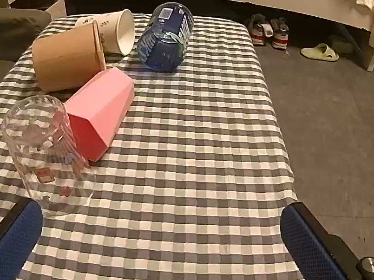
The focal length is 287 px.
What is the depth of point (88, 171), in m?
0.268
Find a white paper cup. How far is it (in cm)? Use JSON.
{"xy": [116, 33], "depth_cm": 39.7}
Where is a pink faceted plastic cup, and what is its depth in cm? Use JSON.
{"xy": [100, 112], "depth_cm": 27.4}
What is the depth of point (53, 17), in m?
1.330
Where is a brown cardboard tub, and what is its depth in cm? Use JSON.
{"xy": [68, 60], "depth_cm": 33.0}
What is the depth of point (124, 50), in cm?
43.5
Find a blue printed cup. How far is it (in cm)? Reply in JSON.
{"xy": [166, 37], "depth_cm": 37.4}
